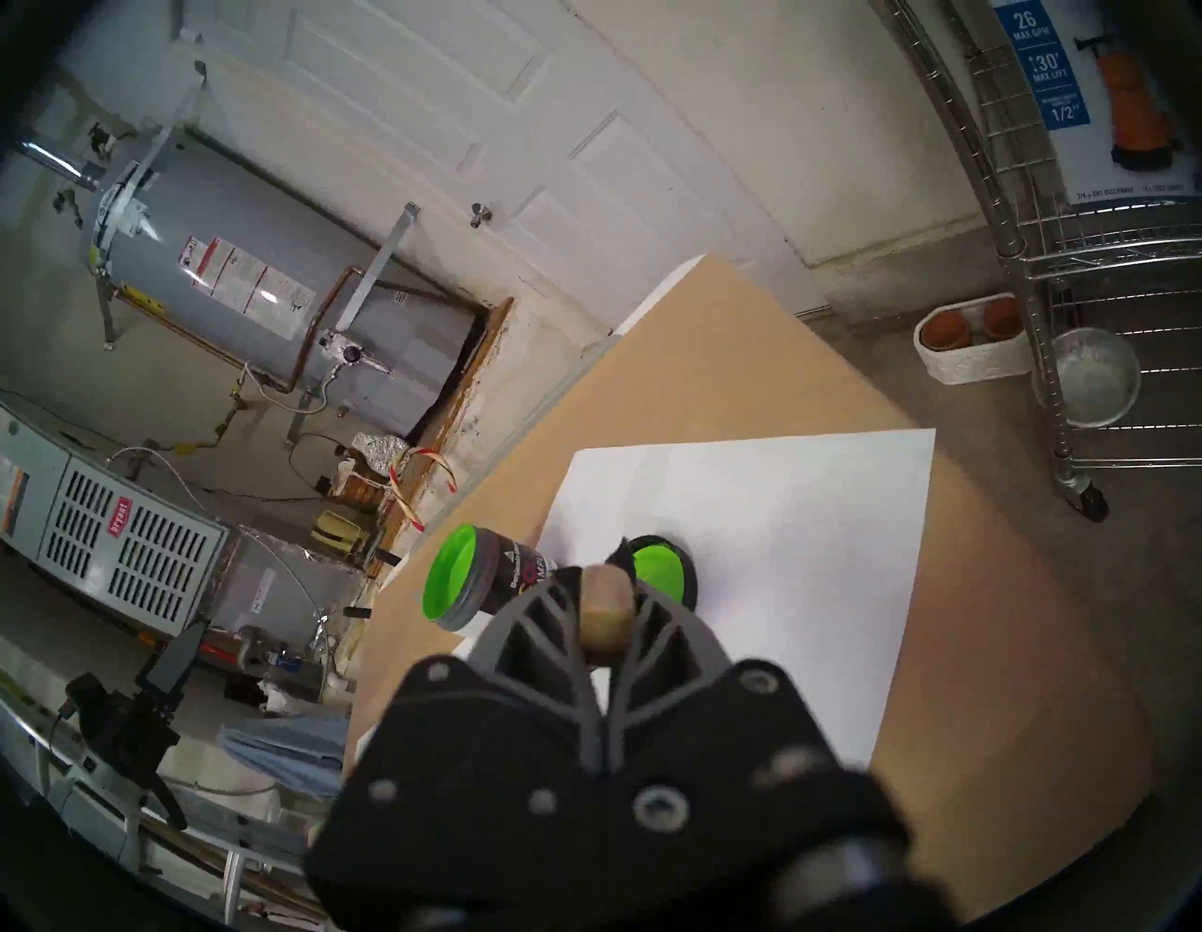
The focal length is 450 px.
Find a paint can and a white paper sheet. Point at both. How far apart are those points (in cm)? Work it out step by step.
Paint can: at (481, 568), depth ≈ 27.9 cm
White paper sheet: at (799, 532), depth ≈ 20.7 cm
Gap across the image ≈ 16.9 cm
Depth gap = 27.9 − 20.7 = 7.2 cm
Total distance = √(gap across the image² + depth gap²) = √(16.9² + 7.2²) = 18.4 cm
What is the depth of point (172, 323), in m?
1.39
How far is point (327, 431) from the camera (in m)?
1.83
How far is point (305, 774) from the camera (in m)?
0.98
